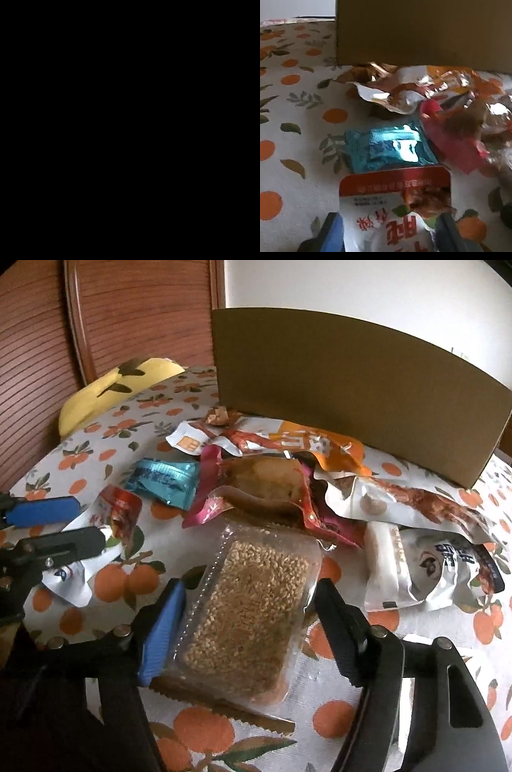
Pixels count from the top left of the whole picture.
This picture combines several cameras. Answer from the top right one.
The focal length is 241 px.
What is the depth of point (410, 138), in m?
0.168
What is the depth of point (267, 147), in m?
0.164
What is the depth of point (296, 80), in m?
0.227
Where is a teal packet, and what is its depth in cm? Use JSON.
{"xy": [392, 148], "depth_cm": 15.8}
